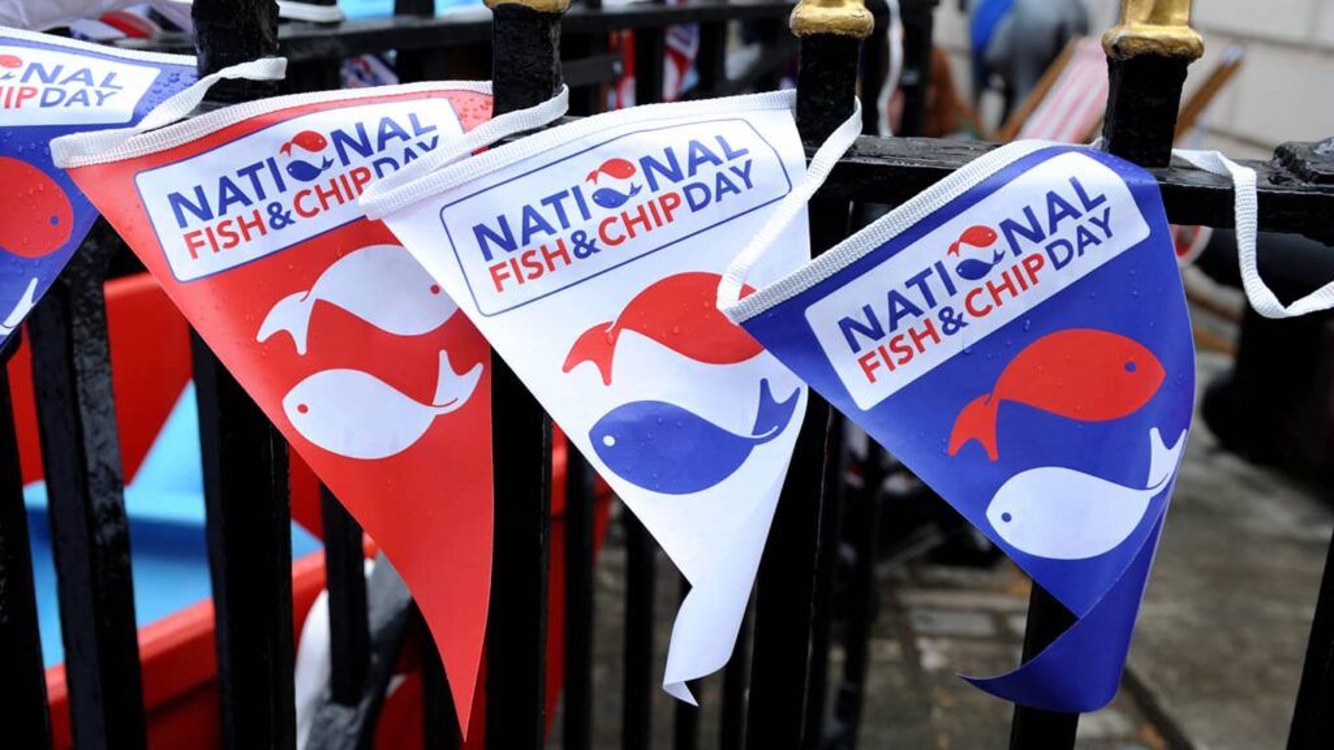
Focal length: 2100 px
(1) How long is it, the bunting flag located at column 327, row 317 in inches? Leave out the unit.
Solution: 11.9
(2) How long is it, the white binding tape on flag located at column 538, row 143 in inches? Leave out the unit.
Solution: 7.4
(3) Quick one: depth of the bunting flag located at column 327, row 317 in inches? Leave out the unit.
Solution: 36.1
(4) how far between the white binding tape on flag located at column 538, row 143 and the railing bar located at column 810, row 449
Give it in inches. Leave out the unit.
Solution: 7.2
